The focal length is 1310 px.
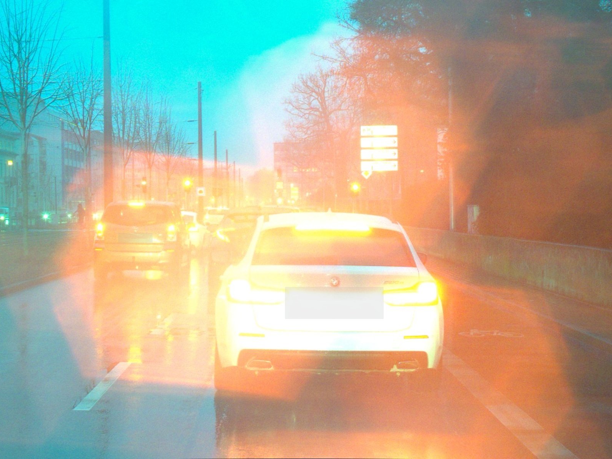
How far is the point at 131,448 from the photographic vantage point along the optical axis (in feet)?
30.7

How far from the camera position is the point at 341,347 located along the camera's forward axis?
9696 mm

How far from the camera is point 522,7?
33.2 meters

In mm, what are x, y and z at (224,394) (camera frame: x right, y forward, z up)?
(-605, 9702, -1218)

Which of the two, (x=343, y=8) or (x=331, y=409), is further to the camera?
(x=343, y=8)

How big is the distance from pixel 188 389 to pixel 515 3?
80.9 feet

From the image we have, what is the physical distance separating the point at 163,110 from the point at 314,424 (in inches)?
2083

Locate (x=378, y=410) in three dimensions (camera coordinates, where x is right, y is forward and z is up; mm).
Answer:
(532, 9712, -1336)

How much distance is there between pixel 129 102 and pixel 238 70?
1238 centimetres

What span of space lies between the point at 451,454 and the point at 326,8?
178ft

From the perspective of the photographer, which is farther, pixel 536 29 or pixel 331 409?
pixel 536 29

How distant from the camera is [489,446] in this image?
9.67m

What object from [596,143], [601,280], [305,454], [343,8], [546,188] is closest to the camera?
[305,454]

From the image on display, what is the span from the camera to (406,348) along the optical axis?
9742 mm

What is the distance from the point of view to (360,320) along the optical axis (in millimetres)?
9745

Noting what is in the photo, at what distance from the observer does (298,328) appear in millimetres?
9745

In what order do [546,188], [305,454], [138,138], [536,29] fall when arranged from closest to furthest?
[305,454]
[546,188]
[536,29]
[138,138]

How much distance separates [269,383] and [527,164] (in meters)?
24.1

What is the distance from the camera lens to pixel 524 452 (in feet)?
31.1

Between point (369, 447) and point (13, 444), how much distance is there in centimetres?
266

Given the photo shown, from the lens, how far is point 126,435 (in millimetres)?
9406

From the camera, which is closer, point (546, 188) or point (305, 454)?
point (305, 454)

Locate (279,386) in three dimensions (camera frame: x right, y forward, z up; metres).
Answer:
(-0.19, 9.71, -1.16)
